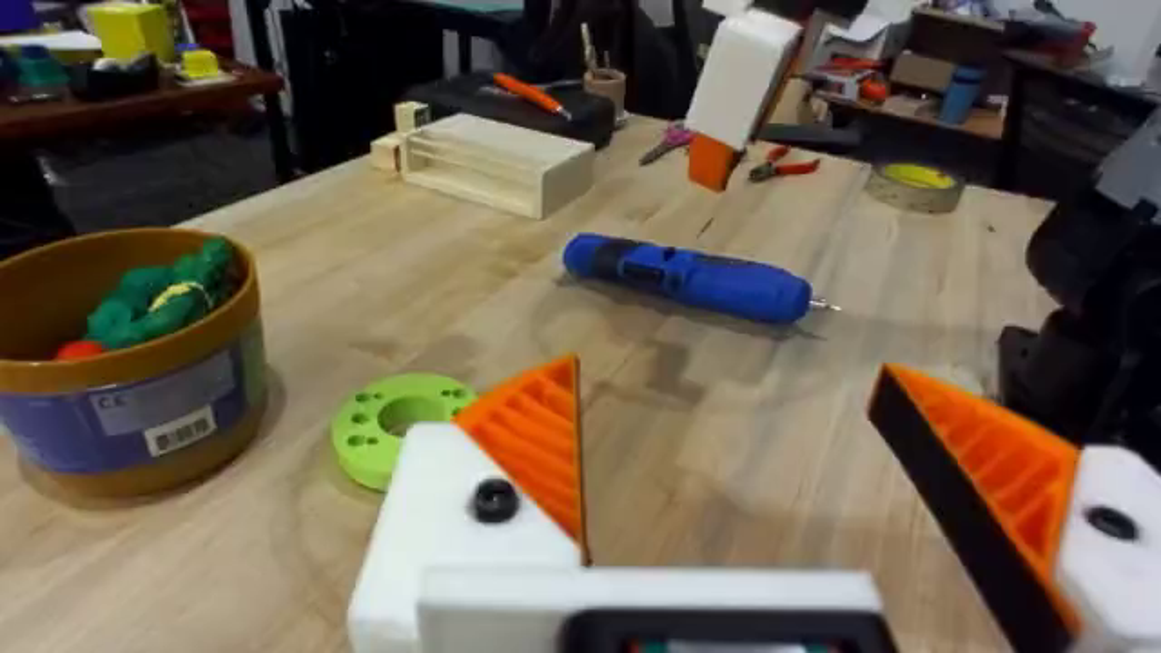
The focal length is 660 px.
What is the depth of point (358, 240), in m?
0.616
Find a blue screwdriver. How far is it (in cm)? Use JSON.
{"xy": [744, 289], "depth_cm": 51.4}
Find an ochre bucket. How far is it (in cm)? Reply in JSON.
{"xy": [127, 419], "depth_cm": 31.2}
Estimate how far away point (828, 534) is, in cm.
35.9
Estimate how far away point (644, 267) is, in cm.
54.1
